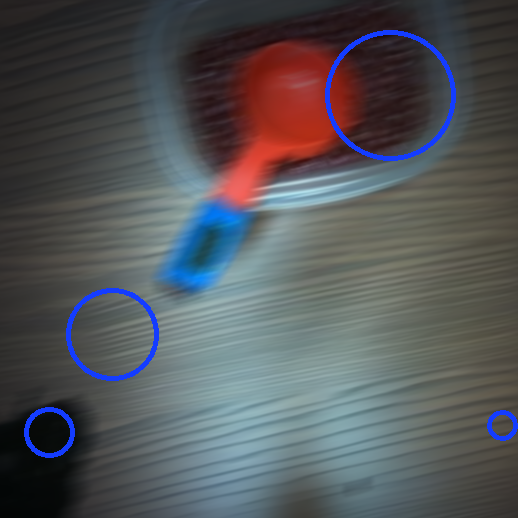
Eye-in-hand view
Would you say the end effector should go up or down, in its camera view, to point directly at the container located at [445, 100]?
Up, in the image.
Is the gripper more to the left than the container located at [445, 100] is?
Yes.
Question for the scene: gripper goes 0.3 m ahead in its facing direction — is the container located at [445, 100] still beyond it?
No.
